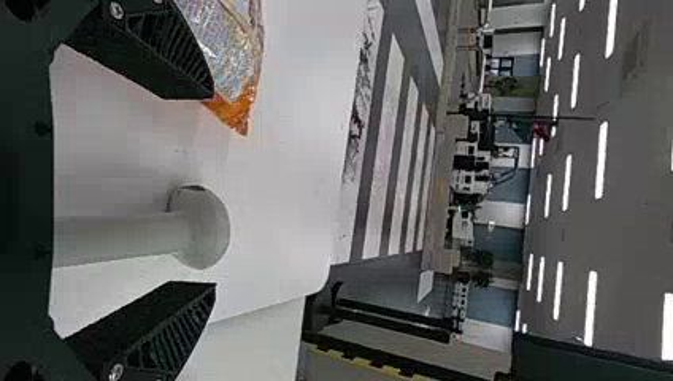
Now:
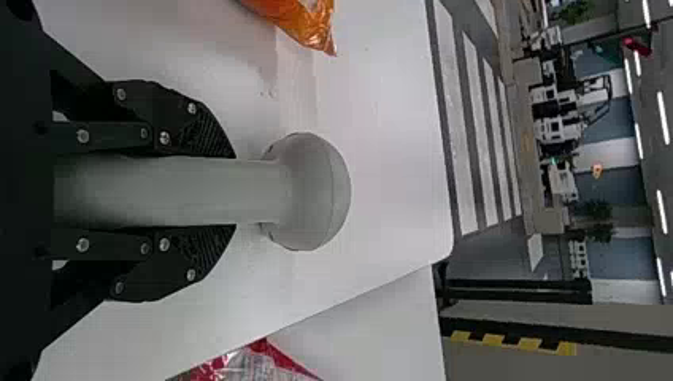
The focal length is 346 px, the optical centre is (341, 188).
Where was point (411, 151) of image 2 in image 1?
[307, 203]
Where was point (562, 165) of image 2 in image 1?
[466, 214]
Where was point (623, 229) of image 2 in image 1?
[499, 279]
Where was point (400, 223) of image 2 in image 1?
[279, 263]
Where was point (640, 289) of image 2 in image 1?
[501, 334]
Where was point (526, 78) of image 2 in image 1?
[454, 131]
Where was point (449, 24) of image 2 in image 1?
[401, 65]
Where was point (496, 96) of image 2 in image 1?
[425, 139]
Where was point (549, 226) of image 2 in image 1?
[442, 265]
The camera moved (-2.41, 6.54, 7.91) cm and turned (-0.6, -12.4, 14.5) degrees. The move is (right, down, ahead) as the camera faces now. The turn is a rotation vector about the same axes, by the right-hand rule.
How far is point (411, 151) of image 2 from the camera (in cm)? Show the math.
Match in image 1: (307, 203)
Lens distortion: small
With the camera's turn undone = (307, 203) rotated by (0.6, 12.4, -14.5) degrees = (386, 198)
Parallax in y = 198 − 151 = 47 px
Pixels from centre = 198 − 188 = 10 px
Depth = (focal length × move down − pixels from centre × move ahead) / parallax = (346 × 6.54 − 10 × 7.91) / 47 = (2262.84 − 79.1) / 47 = 2183.74 / 47 = 46.5 cm
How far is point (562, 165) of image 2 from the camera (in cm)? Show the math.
Match in image 1: (466, 214)
Lens distortion: small
With the camera's turn undone = (466, 214) rotated by (0.6, 12.4, -14.5) degrees = (561, 167)
Parallax in y = 167 − 165 = 2 px, too small to triangulate
Depth by eye ≈ 806.9 cm
